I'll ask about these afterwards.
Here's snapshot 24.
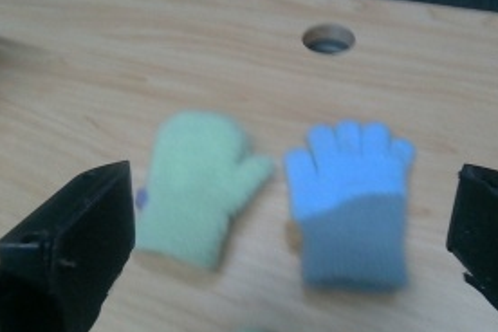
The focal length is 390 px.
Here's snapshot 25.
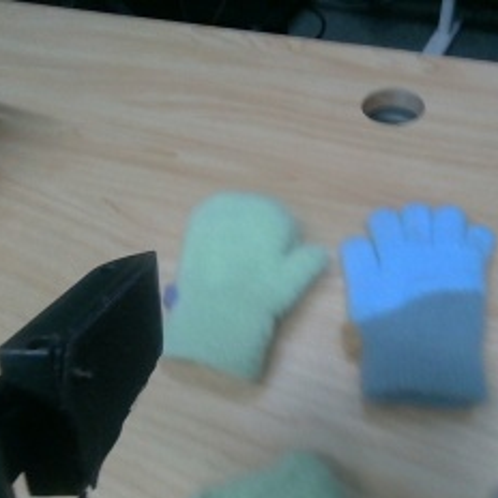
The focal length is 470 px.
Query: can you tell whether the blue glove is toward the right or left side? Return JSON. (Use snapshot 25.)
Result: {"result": "right"}
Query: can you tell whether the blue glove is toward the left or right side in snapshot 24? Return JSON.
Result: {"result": "right"}
